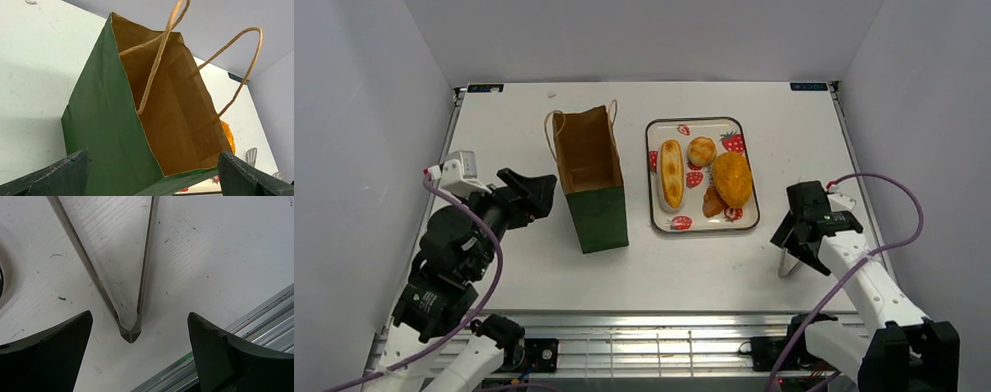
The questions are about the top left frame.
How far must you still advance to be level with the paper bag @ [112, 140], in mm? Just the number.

83

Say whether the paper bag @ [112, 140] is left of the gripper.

yep

